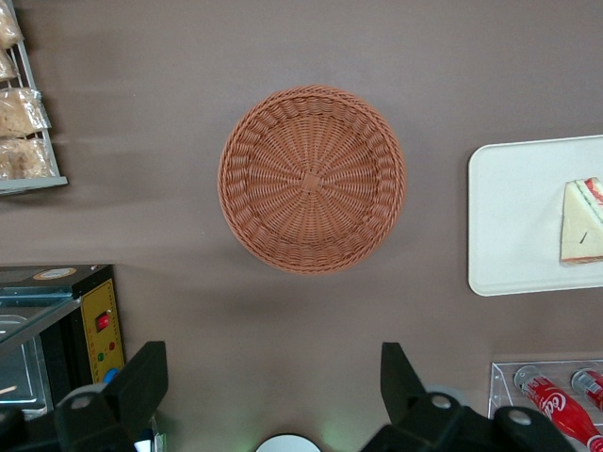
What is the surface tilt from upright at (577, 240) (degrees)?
86
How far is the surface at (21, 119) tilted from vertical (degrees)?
78
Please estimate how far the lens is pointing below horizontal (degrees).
79
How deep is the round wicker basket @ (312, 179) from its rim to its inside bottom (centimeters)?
5
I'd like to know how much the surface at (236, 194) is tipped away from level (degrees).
53
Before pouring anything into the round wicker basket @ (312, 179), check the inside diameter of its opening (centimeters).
28
